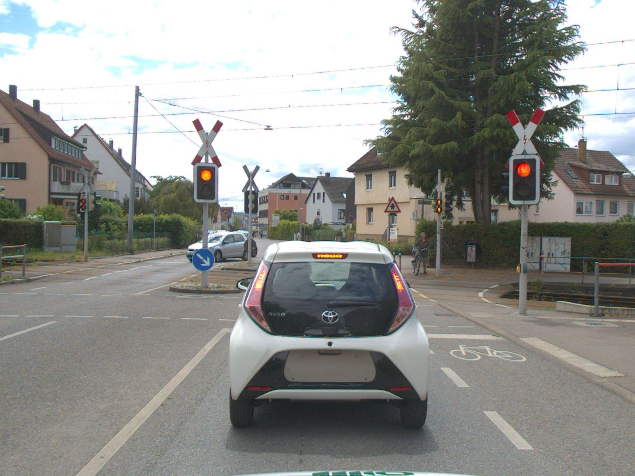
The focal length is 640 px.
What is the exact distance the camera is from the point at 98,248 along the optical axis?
36.1 metres

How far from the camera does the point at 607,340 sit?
9.74 metres

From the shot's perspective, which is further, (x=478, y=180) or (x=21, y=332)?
(x=478, y=180)

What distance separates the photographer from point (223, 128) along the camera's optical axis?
19.2 meters

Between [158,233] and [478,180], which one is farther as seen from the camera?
[158,233]

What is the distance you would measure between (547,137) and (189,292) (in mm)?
18910

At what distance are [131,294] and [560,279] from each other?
51.1 feet

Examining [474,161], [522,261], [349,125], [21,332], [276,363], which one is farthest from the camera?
[474,161]

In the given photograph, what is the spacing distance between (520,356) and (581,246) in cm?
1928

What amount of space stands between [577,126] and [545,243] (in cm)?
473

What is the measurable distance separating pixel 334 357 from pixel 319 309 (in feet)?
1.20

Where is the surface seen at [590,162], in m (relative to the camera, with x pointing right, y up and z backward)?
(26.95, 7.14, -62.68)

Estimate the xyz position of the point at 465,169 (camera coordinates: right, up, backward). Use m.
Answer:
(6.77, 2.96, -29.16)

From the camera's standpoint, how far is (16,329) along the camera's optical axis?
10.2 metres

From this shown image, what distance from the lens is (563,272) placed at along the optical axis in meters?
25.9

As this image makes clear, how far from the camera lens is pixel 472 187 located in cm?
3142

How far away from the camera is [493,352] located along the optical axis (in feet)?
28.7

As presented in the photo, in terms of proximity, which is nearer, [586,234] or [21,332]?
[21,332]

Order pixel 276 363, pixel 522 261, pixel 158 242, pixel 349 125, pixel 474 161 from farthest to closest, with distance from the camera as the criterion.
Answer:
pixel 158 242 → pixel 474 161 → pixel 522 261 → pixel 349 125 → pixel 276 363

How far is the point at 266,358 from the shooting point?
16.0ft

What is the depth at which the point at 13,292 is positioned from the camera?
1678 centimetres

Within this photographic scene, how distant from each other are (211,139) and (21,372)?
35.5ft

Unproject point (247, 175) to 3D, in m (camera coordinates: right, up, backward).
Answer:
(-3.25, 2.78, -29.68)
